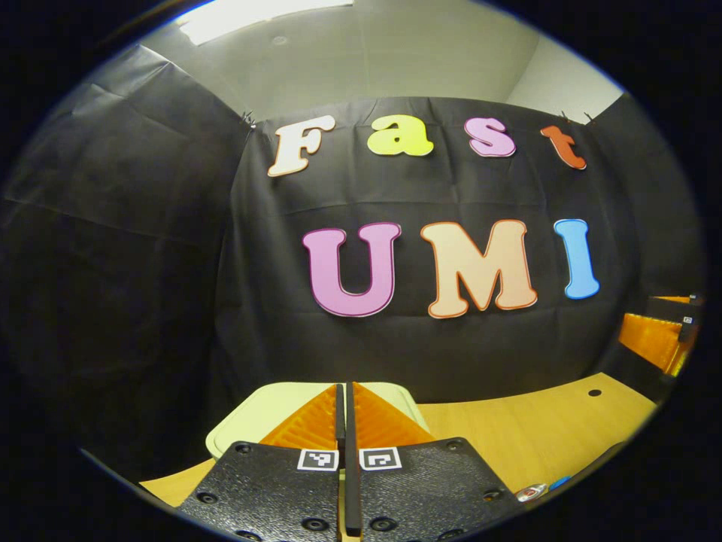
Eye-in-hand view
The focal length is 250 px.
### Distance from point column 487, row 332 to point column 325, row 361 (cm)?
Around 50.3 cm.

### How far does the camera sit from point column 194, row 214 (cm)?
Roughly 60.4 cm.

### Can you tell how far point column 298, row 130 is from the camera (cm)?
Estimated at 79.8 cm.

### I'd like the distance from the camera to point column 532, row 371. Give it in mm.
The camera is 553 mm from point column 532, row 371.

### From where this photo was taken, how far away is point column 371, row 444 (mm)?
Around 76 mm.

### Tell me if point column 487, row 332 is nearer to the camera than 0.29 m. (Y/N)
N.

